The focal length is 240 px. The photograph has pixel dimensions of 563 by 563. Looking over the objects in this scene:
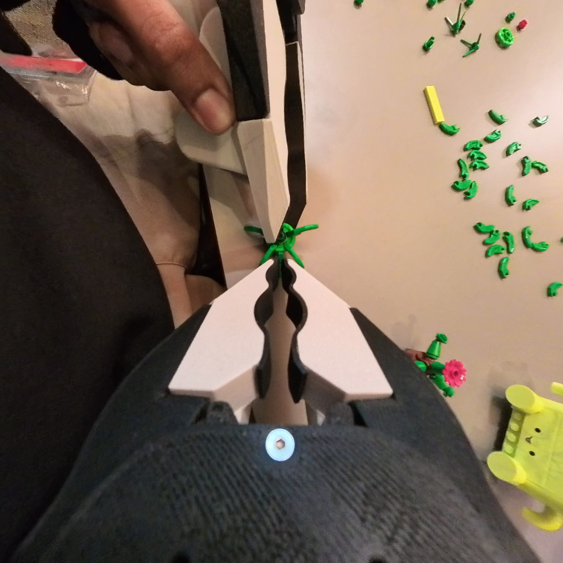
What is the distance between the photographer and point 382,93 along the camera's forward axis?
192 mm

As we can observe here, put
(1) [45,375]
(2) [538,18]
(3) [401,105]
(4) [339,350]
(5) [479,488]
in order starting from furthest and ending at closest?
1. (2) [538,18]
2. (3) [401,105]
3. (1) [45,375]
4. (4) [339,350]
5. (5) [479,488]

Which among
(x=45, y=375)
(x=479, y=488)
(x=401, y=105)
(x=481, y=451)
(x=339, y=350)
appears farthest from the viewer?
(x=401, y=105)

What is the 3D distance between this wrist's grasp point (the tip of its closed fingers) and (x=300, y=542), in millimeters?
128

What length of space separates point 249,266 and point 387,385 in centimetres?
10.8

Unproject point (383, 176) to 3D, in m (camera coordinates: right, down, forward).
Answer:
(0.080, -0.082, 0.184)

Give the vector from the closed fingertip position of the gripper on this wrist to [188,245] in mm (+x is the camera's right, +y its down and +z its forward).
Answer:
(-76, -15, 42)

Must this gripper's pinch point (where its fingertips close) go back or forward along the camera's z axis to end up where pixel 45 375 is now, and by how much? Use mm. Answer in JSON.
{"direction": "back", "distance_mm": 56}

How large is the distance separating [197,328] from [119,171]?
0.542 feet

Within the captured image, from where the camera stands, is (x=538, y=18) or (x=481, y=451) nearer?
(x=481, y=451)

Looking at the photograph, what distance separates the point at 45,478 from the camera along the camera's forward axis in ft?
0.305

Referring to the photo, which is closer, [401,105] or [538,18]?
[401,105]

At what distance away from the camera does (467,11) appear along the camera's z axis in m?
0.225

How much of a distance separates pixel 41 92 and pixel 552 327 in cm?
45.3

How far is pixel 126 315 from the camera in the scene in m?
0.127

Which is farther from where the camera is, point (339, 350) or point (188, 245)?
point (188, 245)

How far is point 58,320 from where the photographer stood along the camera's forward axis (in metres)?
0.104

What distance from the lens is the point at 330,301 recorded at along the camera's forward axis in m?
0.097

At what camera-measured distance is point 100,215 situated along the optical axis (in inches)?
5.17

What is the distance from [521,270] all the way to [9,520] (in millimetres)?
341

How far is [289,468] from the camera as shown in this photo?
4.7 centimetres

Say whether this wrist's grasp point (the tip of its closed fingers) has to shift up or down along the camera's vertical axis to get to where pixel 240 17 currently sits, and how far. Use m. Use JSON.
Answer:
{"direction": "up", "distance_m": 0.073}

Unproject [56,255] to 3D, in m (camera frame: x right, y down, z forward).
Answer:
(-0.104, -0.012, 0.109)

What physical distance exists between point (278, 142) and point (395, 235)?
0.118 meters

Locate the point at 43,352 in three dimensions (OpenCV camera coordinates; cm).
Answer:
(-9.8, 2.9, 9.7)

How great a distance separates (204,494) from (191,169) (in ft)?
0.683

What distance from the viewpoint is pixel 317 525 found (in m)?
0.040
